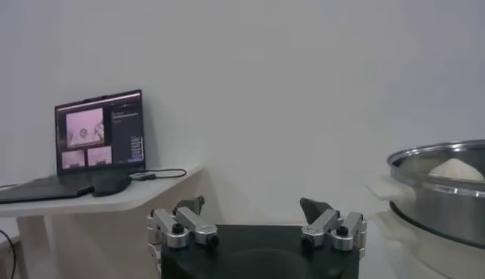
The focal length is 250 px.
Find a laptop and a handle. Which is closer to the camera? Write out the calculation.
Laptop: at (100, 145), depth ≈ 80.8 cm
Handle: at (388, 190), depth ≈ 34.9 cm
Compare the depths: 34.9 < 80.8
Closer to the camera: handle
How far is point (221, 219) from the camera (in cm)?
77.9
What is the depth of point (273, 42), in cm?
71.0
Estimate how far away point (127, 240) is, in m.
0.863
